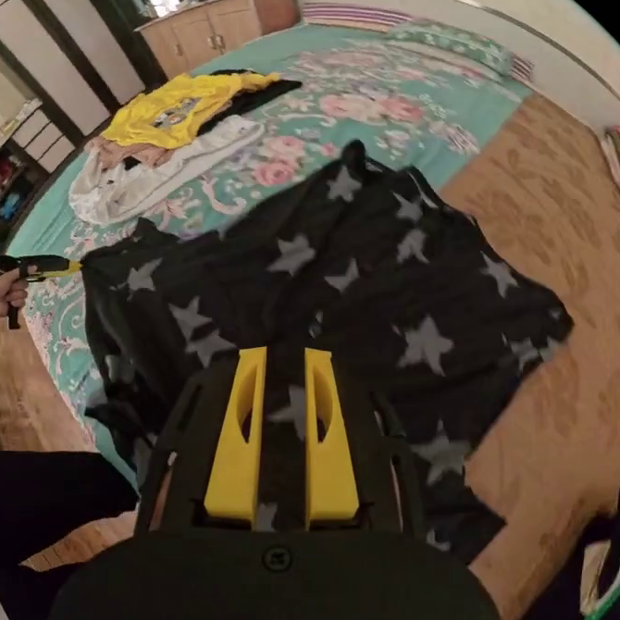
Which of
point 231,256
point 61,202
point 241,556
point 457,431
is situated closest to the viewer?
point 241,556

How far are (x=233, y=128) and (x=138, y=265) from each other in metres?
0.369

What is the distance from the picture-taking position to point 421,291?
0.316m

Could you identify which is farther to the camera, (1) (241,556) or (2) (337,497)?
(2) (337,497)

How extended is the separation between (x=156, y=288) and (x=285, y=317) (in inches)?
7.43

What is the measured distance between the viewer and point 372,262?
0.330m

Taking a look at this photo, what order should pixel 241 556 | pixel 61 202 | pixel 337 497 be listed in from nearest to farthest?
pixel 241 556, pixel 337 497, pixel 61 202

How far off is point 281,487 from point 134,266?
0.374 metres

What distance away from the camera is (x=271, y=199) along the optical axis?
0.378 m

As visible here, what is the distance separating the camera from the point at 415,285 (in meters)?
0.318

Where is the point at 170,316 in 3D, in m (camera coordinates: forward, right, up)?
(0.302, -0.177, -0.003)

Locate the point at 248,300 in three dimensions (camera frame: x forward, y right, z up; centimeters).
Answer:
(31.6, -7.5, 1.3)

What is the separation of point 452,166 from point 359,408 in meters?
0.515

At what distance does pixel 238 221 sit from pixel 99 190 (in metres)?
0.384

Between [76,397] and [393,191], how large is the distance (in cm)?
57.4

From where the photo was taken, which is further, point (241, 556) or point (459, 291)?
point (459, 291)

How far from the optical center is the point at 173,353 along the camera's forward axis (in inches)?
10.95

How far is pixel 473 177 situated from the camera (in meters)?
0.410

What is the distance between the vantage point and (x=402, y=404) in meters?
0.265

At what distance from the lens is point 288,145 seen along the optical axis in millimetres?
448

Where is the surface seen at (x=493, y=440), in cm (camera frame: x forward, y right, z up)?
(25.5, 23.6, -14.7)

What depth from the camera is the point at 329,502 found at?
5.4 cm

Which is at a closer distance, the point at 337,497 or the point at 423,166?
the point at 337,497
